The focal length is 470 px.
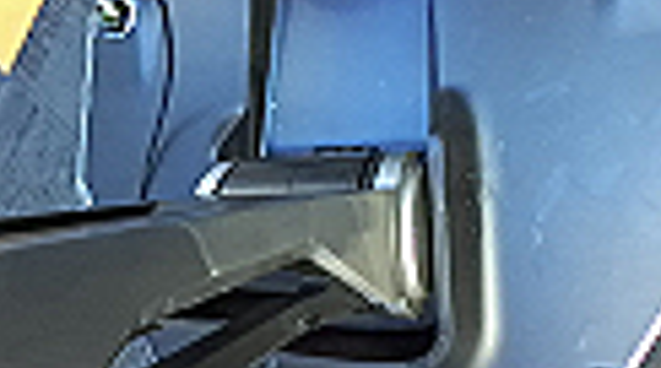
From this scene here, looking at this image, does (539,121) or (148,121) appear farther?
(148,121)

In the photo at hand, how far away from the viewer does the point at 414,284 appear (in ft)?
1.144

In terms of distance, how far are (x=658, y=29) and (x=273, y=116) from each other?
348 mm

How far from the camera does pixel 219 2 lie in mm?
511

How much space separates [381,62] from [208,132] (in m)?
0.197

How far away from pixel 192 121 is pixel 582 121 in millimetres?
380

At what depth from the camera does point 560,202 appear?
0.362 metres

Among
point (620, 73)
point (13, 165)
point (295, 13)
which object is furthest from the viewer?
point (13, 165)

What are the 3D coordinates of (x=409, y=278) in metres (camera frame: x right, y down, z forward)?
(0.058, 0.069, 0.347)

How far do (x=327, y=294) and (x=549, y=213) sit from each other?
0.202 m

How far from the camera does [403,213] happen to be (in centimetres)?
33.9

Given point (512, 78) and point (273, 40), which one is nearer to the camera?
point (512, 78)

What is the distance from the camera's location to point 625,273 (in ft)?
1.124

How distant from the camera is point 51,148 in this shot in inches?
40.61

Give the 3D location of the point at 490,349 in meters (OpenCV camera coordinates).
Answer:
(0.127, 0.131, 0.377)

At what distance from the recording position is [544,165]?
367mm

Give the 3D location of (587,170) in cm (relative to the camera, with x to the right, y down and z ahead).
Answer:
(19.8, -1.0, 35.5)

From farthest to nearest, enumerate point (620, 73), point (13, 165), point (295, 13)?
point (13, 165) > point (295, 13) > point (620, 73)

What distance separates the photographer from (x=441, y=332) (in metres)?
0.388

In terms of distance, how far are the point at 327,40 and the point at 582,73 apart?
24.6 cm

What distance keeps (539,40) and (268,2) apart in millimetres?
285

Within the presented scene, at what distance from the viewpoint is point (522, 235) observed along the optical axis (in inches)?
14.64

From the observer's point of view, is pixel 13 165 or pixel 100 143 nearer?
pixel 100 143
